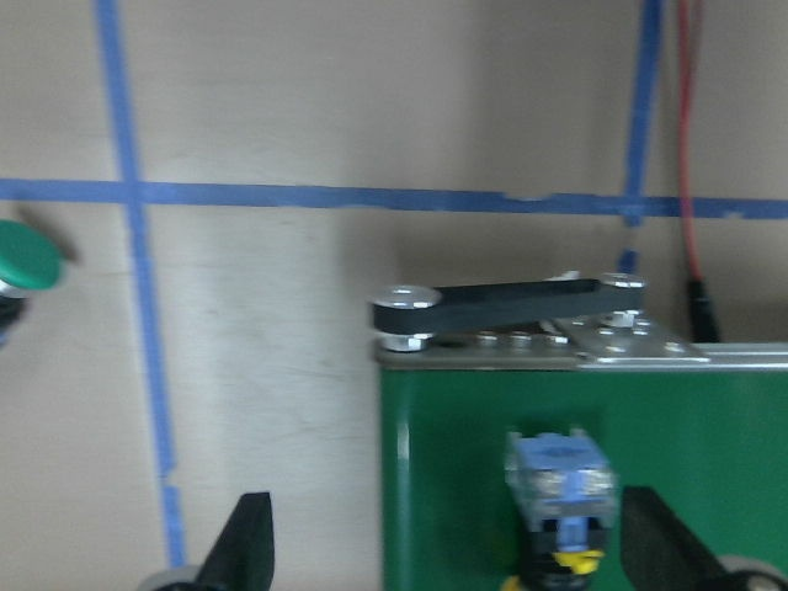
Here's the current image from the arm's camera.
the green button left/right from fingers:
Left 19.1 cm
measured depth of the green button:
27.6 cm
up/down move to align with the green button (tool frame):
Up 6.7 cm
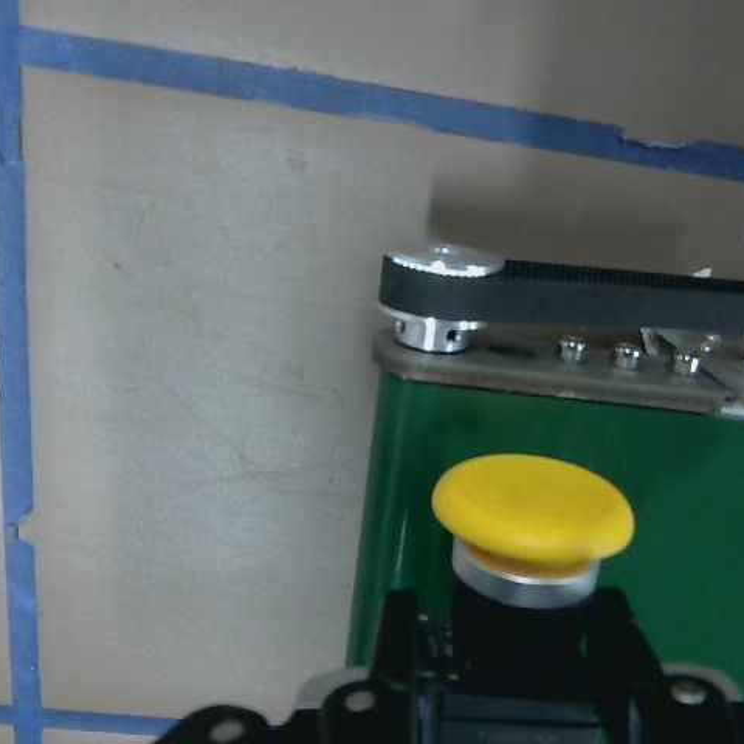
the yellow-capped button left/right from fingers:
Right 0.6 cm
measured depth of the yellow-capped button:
13.9 cm
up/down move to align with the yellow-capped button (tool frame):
Up 3.3 cm
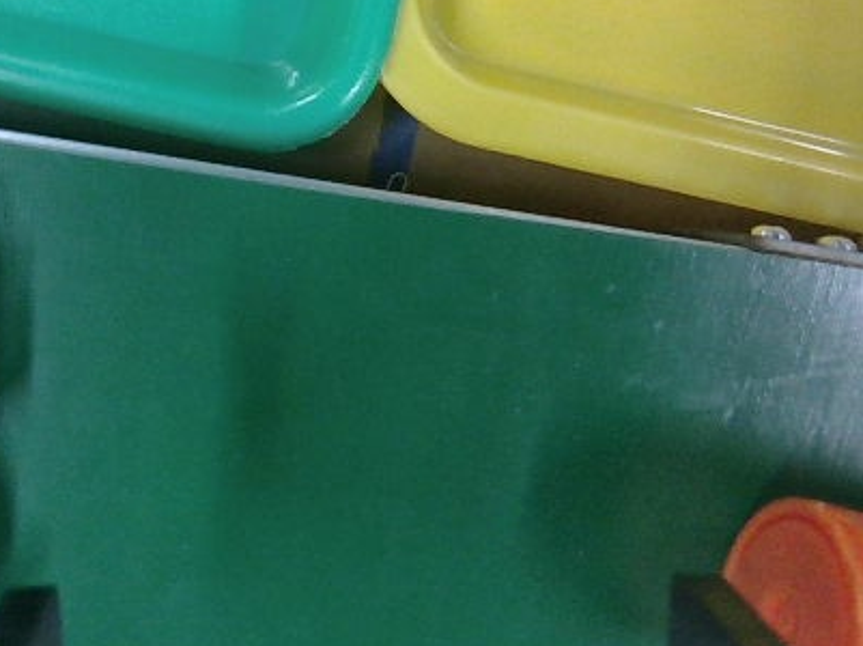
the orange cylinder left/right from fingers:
Right 8.5 cm
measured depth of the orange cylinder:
16.7 cm
